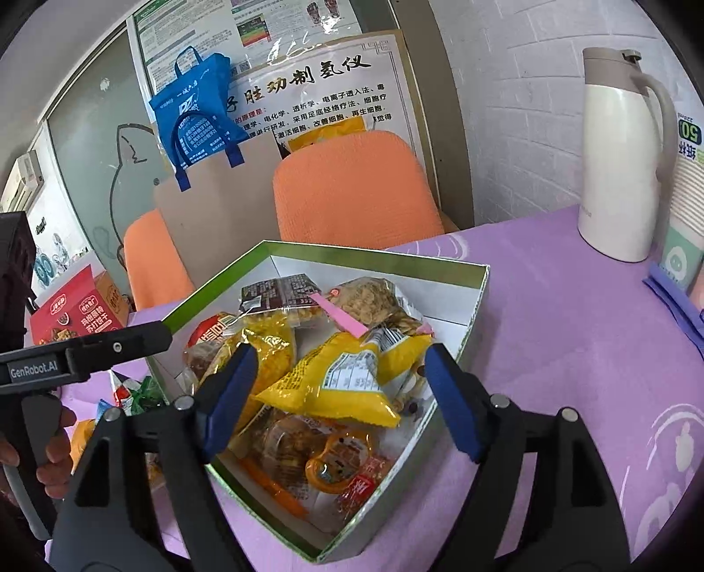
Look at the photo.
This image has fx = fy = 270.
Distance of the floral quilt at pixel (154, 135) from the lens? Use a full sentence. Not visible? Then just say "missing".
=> missing
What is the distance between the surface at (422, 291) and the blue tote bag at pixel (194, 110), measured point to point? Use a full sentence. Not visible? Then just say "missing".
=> The straight-line distance between the surface at (422, 291) and the blue tote bag at pixel (194, 110) is 82.8 cm.
